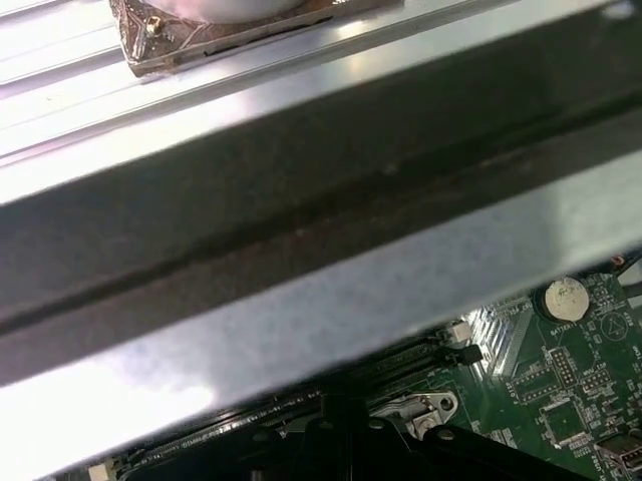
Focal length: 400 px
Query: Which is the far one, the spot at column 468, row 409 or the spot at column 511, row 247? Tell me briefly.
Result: It would be the spot at column 468, row 409.
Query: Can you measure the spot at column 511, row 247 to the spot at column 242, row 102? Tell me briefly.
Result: Approximately 206 mm.
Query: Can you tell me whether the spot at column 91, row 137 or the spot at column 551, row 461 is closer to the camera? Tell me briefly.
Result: The spot at column 551, row 461 sits closer.
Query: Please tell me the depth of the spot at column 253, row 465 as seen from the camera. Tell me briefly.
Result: Maybe 87 mm.
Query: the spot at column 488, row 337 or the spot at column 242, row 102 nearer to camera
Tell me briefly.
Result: The spot at column 488, row 337 is closer to the camera.
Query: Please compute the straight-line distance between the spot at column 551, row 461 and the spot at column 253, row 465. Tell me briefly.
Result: Roughly 149 mm.
